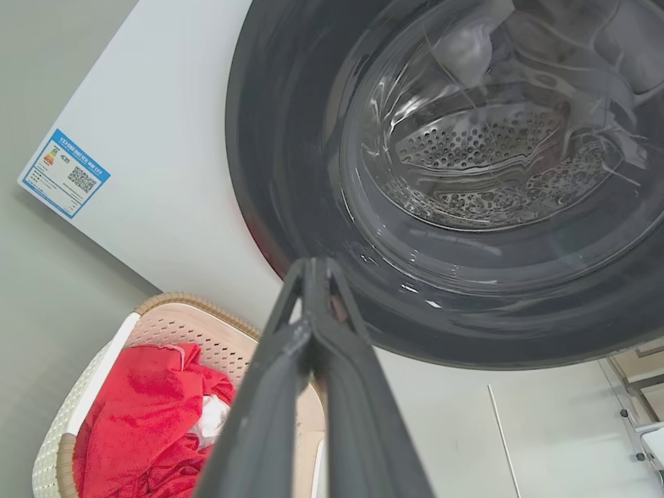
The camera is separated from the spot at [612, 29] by 330 millimeters.
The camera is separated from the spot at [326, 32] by 330 millimeters.
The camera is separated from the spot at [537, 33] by 348 millimeters.
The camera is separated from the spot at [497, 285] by 462 millimeters.
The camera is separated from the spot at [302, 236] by 452 millimeters.
